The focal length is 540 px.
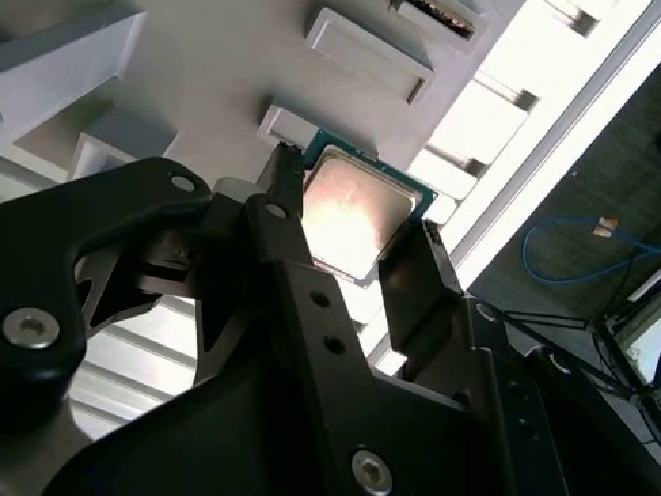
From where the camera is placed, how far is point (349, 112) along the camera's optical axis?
0.25 m

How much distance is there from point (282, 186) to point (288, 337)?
0.184 ft

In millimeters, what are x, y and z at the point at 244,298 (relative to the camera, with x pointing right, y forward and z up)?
(-16, 99, -9)

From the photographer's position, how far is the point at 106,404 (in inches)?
14.61

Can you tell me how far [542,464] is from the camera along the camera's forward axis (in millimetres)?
79

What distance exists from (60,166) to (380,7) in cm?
17.8

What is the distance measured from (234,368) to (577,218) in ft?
4.35

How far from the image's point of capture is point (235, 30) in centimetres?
23.5

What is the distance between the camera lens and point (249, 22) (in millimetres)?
234

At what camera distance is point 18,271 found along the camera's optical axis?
0.07 metres

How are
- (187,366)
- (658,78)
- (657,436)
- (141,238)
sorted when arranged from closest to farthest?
(141,238), (187,366), (657,436), (658,78)

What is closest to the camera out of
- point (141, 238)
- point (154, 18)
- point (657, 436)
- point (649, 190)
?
point (141, 238)

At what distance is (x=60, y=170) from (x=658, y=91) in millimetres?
1186

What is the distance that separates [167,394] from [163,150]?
0.630 ft

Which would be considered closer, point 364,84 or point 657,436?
point 364,84

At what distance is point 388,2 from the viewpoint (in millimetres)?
229

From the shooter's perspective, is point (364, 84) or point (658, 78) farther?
point (658, 78)

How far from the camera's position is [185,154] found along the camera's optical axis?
266 millimetres

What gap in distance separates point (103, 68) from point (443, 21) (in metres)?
0.14

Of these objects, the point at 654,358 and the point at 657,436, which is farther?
the point at 654,358

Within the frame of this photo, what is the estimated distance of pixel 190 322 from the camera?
1.083 feet

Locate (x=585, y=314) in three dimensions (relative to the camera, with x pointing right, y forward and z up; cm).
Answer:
(66.1, 140.8, -17.3)

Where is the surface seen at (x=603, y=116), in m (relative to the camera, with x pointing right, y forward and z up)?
(0.132, 0.261, 0.064)
